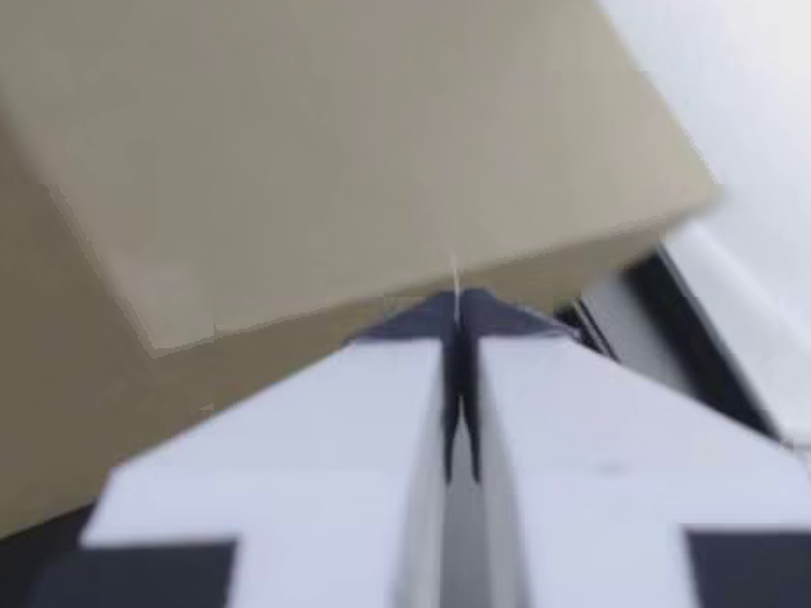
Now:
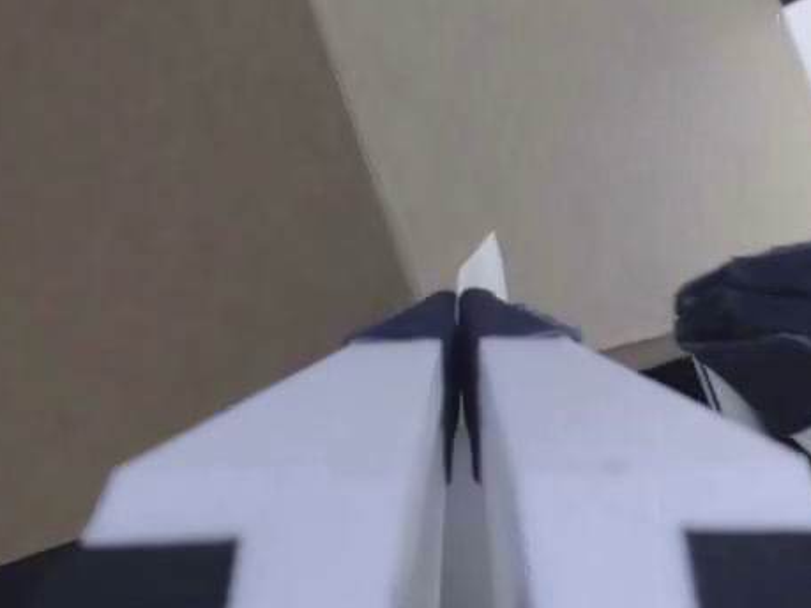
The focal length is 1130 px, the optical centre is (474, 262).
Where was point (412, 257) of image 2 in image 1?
[110, 252]
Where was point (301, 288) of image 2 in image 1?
[32, 298]
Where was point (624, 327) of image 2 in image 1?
[368, 280]
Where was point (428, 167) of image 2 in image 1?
[125, 177]
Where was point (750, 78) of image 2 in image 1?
[535, 41]
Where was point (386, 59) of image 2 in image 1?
[71, 96]
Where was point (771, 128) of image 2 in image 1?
[563, 82]
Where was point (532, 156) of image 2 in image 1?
[250, 151]
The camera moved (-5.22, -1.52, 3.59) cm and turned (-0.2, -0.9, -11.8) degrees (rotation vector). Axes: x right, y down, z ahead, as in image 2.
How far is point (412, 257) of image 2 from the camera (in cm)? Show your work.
Same point in image 1: (110, 252)
Lens distortion: small
Without the rotation = (110, 252) rotated by (0.2, 0.9, 11.8) degrees = (139, 176)
Parallax in x = 139 - 412 = -273 px
Pixels from centre = 139 - 474 = -335 px
Depth = (focal length × move right - pixels from centre × move ahead) / parallax = (1130 × (-5.22) - (-335) × 3.59) / (-273) = (-5898.6 - (-1202.65)) / (-273) = -4695.95 / (-273) = 17.2 cm
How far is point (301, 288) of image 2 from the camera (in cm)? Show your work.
Same point in image 1: (32, 298)
Lens distortion: small
Without the rotation = (32, 298) rotated by (0.2, 0.9, 11.8) degrees = (55, 205)
Parallax in x = 55 - 301 = -246 px
Pixels from centre = 55 - 474 = -419 px
Depth = (focal length × move right - pixels from centre × move ahead) / parallax = (1130 × (-5.22) - (-419) × 3.59) / (-246) = (-5898.6 - (-1504.21)) / (-246) = -4394.39 / (-246) = 17.9 cm
